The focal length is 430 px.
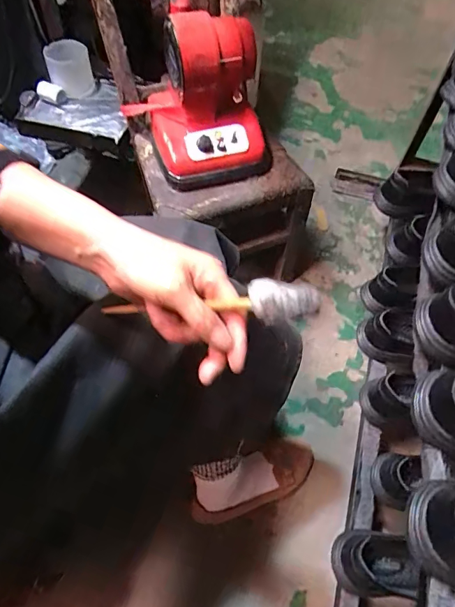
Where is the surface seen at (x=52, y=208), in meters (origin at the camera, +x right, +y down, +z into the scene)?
(-0.139, -0.076, 0.346)

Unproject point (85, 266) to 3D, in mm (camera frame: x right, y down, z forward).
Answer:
(-118, -31, 360)

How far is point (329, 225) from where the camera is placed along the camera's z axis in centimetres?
106.1

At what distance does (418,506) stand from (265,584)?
441mm

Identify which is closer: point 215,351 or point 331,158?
point 215,351

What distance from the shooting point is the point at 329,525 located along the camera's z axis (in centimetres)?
75.7

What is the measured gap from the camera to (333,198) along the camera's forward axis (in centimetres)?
114.1

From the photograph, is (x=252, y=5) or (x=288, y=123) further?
(x=288, y=123)

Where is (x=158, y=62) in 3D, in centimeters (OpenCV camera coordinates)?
(-14.0, -49.0, 88.3)

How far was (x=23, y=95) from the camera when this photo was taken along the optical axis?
1.082m

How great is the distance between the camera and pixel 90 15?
89.4 centimetres

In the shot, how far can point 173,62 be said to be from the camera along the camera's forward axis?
2.256ft

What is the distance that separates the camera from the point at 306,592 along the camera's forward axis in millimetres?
704

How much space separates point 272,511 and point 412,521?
1.409ft

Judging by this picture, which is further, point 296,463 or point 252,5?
point 252,5

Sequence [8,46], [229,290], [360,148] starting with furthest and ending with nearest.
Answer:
[360,148]
[8,46]
[229,290]

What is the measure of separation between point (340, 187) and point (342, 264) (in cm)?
22.5

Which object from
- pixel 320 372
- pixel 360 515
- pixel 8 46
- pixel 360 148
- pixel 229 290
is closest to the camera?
pixel 229 290

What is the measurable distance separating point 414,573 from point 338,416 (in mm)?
292

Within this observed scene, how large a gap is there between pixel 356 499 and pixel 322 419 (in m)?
0.176

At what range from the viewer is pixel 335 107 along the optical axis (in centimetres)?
122.5

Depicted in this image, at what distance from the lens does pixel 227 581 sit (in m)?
0.722

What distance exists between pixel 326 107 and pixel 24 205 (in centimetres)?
108.4
